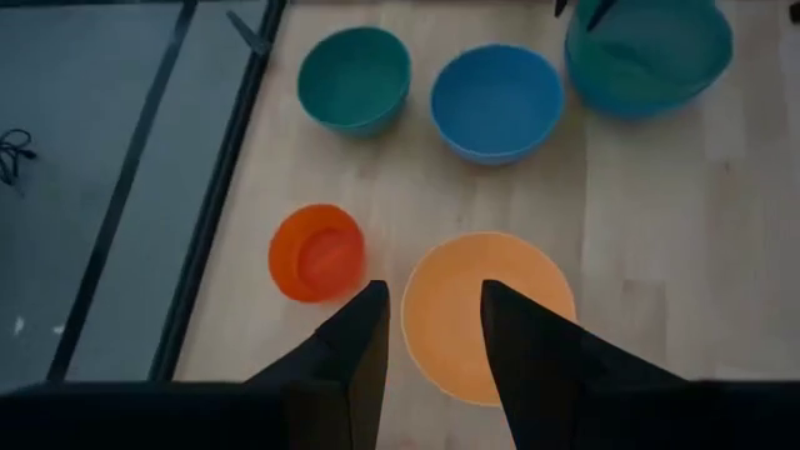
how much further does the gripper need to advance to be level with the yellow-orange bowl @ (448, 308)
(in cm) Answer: Roughly 31.0 centimeters.
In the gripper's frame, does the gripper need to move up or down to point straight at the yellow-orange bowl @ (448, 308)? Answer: The gripper should go down.
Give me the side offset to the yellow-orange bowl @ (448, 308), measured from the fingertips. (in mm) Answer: Just about 40 millimeters right.
